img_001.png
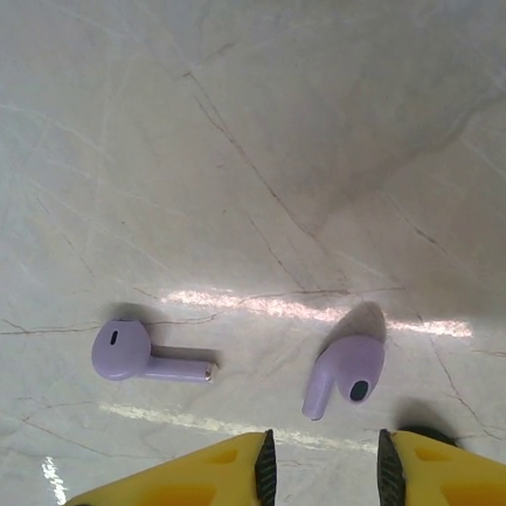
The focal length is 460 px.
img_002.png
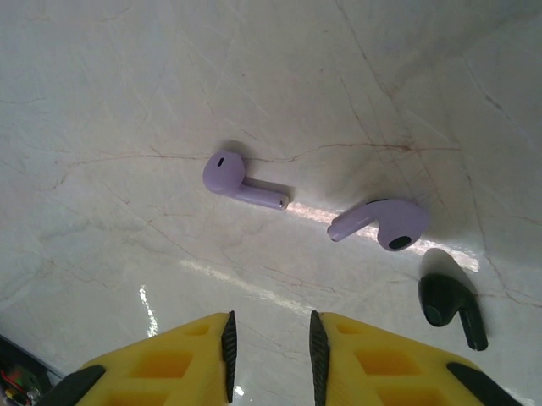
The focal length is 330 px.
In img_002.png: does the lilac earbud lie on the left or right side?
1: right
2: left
1
